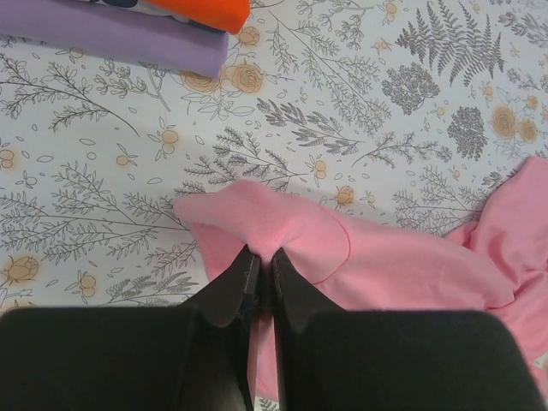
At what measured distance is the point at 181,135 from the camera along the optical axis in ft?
0.920

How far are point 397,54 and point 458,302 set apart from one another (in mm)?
264

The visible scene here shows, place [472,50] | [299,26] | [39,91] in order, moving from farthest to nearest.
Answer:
[472,50]
[299,26]
[39,91]

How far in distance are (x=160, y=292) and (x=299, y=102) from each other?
8.22 inches

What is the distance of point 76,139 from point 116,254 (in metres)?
0.094

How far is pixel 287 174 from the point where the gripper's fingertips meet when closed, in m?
0.168

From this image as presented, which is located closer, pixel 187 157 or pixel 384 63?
pixel 187 157

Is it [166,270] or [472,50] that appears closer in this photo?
[166,270]

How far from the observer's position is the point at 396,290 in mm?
304

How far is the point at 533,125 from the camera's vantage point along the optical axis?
414 millimetres

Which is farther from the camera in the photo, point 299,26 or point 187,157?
point 299,26

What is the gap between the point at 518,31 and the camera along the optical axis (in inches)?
16.20

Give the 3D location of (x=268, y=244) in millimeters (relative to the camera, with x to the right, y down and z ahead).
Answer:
(0, 14, 133)

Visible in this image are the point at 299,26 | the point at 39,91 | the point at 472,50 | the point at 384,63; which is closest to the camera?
the point at 39,91

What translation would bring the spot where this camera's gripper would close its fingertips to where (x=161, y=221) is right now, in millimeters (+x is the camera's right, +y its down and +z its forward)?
(-85, -8, 124)

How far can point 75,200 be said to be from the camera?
25.4cm

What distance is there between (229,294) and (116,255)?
206mm

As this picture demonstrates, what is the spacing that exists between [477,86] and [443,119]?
0.069 metres

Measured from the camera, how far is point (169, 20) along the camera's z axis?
25.5 centimetres

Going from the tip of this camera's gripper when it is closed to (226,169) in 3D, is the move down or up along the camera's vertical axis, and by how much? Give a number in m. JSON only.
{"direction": "up", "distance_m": 0.051}

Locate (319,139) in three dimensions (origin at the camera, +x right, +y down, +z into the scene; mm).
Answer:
(50, -66, 320)

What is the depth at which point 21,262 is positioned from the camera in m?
0.242

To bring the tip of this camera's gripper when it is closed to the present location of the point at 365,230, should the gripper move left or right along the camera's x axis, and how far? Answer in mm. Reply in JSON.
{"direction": "right", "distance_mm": 86}

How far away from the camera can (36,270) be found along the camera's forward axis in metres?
0.244

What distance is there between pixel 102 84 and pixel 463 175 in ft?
1.227

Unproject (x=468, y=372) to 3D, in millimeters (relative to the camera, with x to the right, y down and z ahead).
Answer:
(18, 15, 30)

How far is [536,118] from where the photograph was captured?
41.5cm
